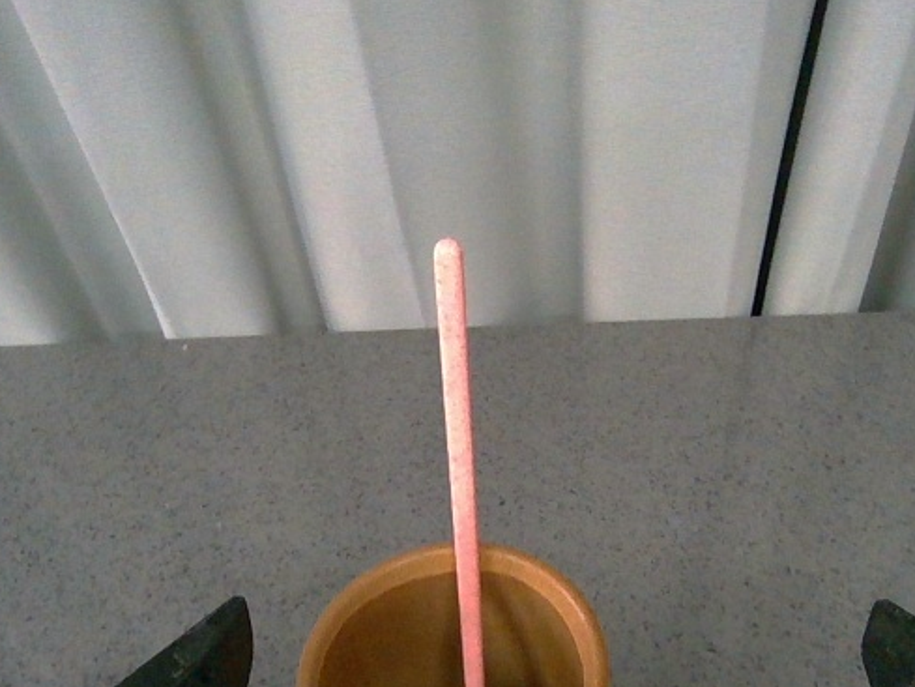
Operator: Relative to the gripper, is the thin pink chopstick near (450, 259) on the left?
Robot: yes
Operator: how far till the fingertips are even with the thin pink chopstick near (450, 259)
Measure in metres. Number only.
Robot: 0.11
